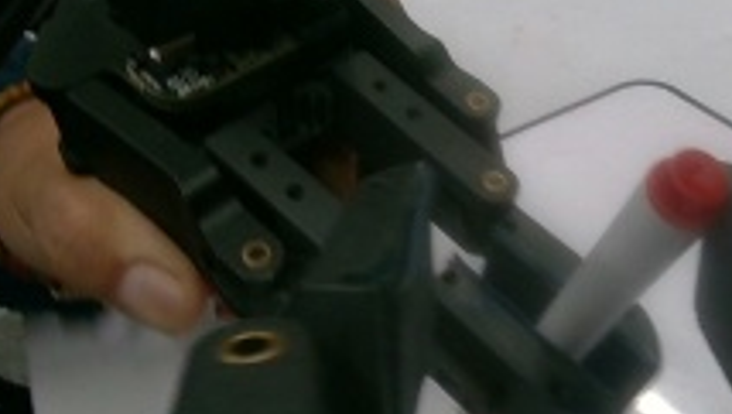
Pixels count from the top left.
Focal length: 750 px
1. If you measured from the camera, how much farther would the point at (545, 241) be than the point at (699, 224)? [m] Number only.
0.064
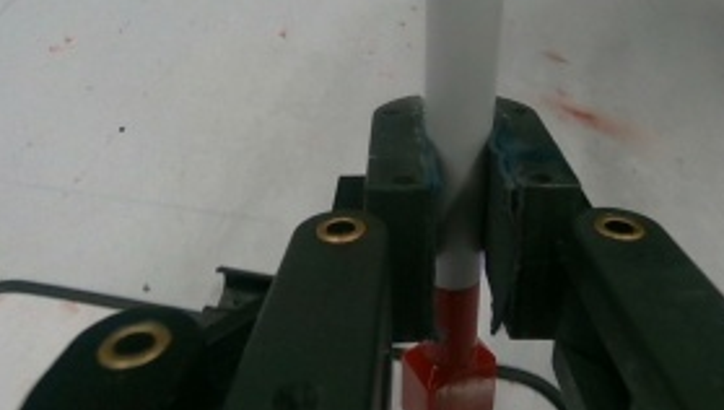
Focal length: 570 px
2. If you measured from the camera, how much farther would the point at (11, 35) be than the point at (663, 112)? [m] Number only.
0.039
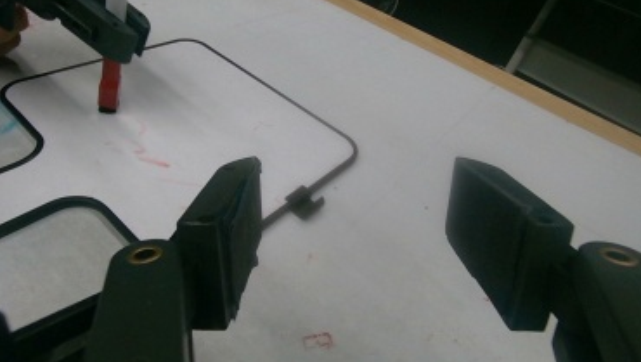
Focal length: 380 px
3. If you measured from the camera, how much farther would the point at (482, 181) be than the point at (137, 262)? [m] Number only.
0.023
